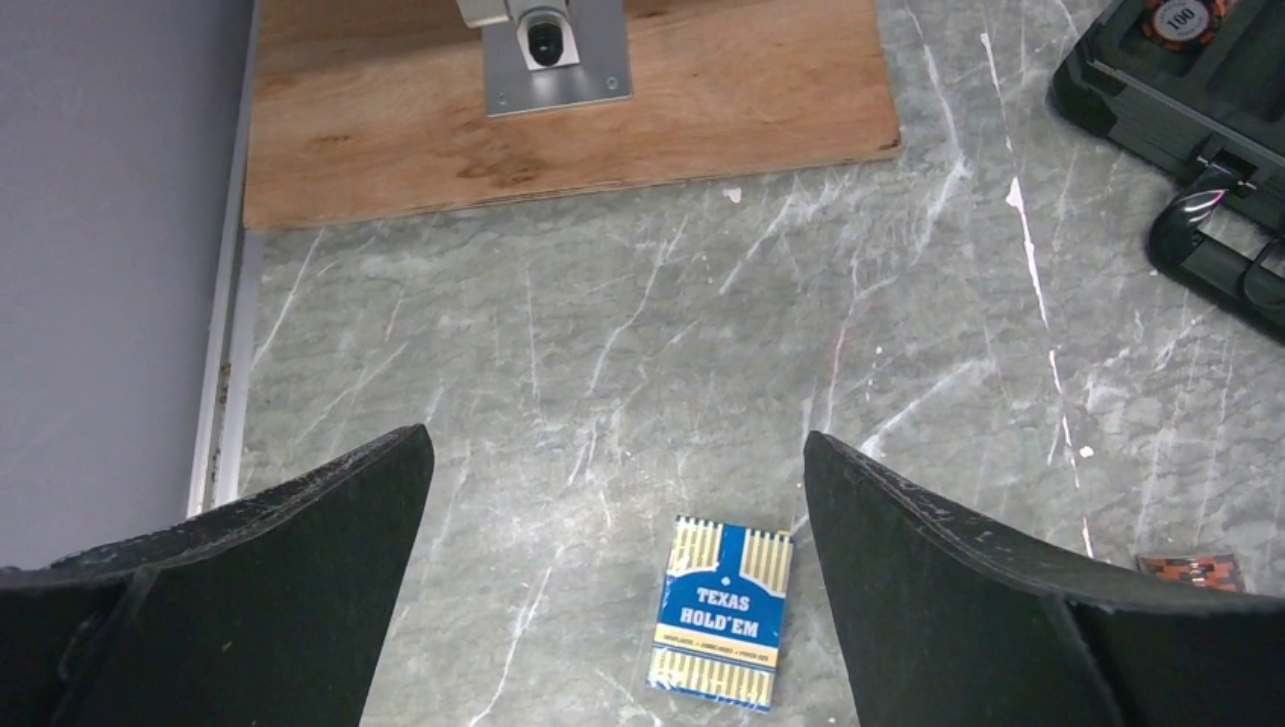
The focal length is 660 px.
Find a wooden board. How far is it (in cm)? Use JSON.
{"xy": [761, 74], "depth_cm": 43.5}
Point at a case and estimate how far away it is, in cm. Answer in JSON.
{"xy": [1166, 87], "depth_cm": 36.5}
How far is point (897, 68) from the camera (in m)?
0.441
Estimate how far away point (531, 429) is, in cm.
40.2
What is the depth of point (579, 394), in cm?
40.5
